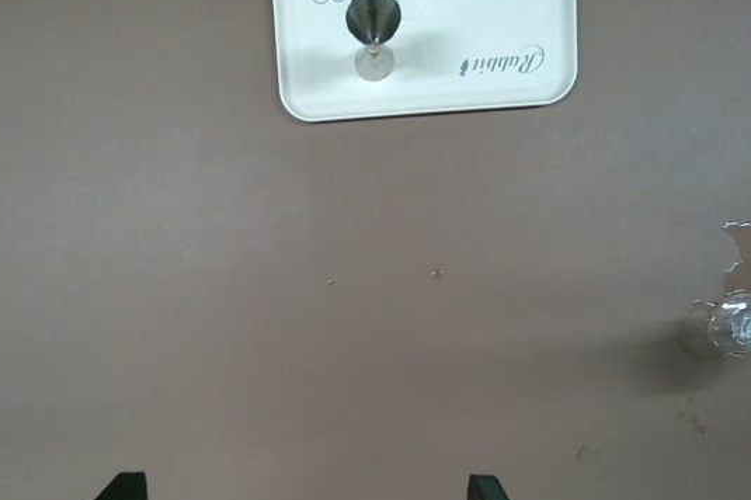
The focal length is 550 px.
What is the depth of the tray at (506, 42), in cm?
57.0
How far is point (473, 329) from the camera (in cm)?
60.1
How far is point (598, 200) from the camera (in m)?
0.577
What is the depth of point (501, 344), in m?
0.602
